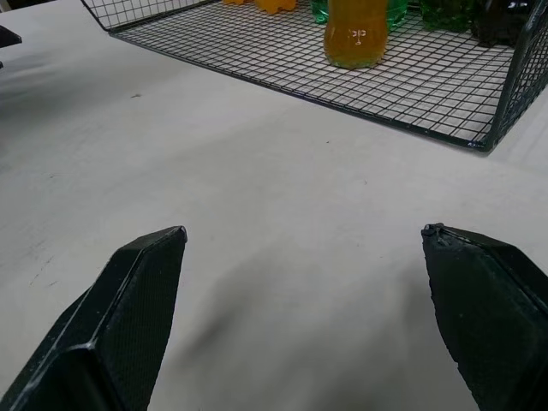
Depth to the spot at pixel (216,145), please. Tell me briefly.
The spot at pixel (216,145) appears at a camera distance of 216 mm.
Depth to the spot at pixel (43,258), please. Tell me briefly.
The spot at pixel (43,258) appears at a camera distance of 164 mm.
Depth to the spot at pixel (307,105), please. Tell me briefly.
The spot at pixel (307,105) appears at a camera distance of 238 mm.
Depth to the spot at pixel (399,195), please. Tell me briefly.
The spot at pixel (399,195) appears at a camera distance of 164 mm.
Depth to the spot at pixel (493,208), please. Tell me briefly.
The spot at pixel (493,208) appears at a camera distance of 150 mm.
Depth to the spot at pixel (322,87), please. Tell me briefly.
The spot at pixel (322,87) appears at a camera distance of 256 mm.
